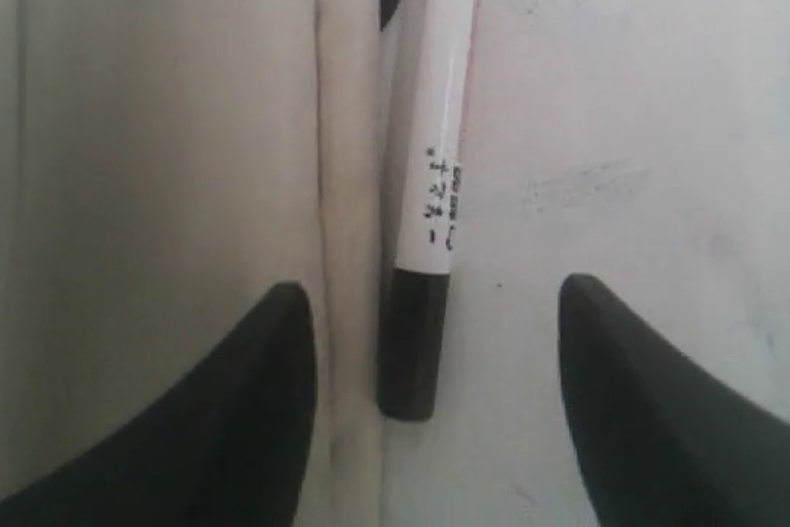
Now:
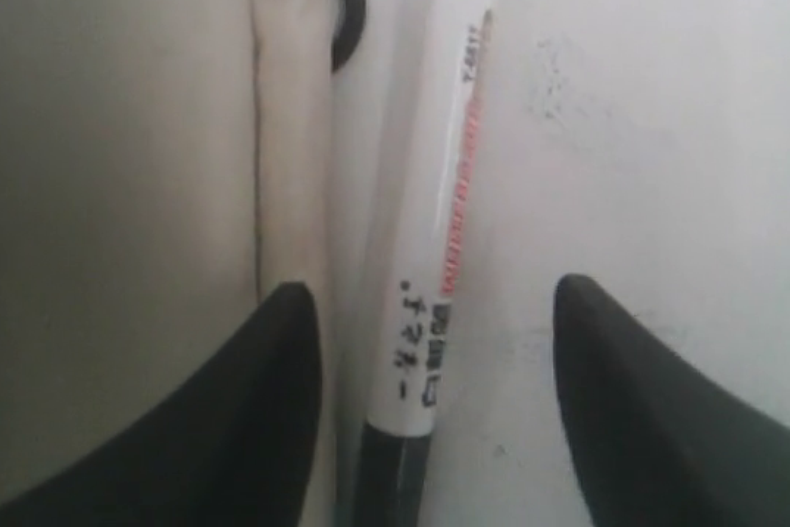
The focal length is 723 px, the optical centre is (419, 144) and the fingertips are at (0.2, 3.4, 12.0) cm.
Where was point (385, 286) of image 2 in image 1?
[410, 154]
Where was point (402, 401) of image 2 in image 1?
[431, 244]
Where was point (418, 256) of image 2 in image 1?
[438, 129]
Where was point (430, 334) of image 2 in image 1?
[451, 191]
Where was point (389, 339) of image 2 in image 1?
[417, 196]
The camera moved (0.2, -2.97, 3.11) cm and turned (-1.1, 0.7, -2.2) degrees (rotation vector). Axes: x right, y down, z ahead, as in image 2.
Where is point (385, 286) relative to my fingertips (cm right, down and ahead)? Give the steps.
Same point in image 1: (410, 154)
Lens distortion: small
Without the rotation = (410, 154) rotated by (1.1, -0.7, 2.2) degrees = (401, 140)
Parallax in y = 140 - 286 = -146 px
Pixels from centre = 140 - 144 = -4 px
Depth = (focal length × move down - pixels from centre × move ahead) / parallax = (723 × (-2.97) - (-4) × 3.11) / (-146) = (-2147.31 - (-12.44)) / (-146) = -2134.87 / (-146) = 14.6 cm
Right of the camera = (x - centre x) × depth / focal length = (385 - 419) × 14.6 / 723 = -0.7 cm
Down from the camera = (y - centre y) × depth / focal length = (286 - 144) × 14.6 / 723 = 2.9 cm
Offset = (right, down, depth) - fingertips = (-0.7, 2.9, 14.6) - (0.2, 3.4, 12.0) = (-0.9, -0.5, 2.6) cm
If I closed now, would that point be between the fingertips? no
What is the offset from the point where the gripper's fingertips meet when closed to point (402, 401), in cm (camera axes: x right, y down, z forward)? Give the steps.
Same point in image 1: (431, 244)
Lens distortion: small
Without the rotation = (431, 244) rotated by (1.1, -0.7, 2.2) degrees = (419, 230)
Parallax in y = 230 - 401 = -171 px
Pixels from centre = 230 - 144 = 86 px
Depth = (focal length × move down - pixels from centre × move ahead) / parallax = (723 × (-2.97) - 86 × 3.11) / (-171) = (-2147.31 - 267.46) / (-171) = -2414.77 / (-171) = 14.1 cm
Right of the camera = (x - centre x) × depth / focal length = (402 - 419) × 14.1 / 723 = -0.3 cm
Down from the camera = (y - centre y) × depth / focal length = (401 - 144) × 14.1 / 723 = 5.0 cm
Offset = (right, down, depth) - fingertips = (-0.3, 5.0, 14.1) - (0.2, 3.4, 12.0) = (-0.5, 1.6, 2.1) cm
If I closed now, would that point be between the fingertips? no
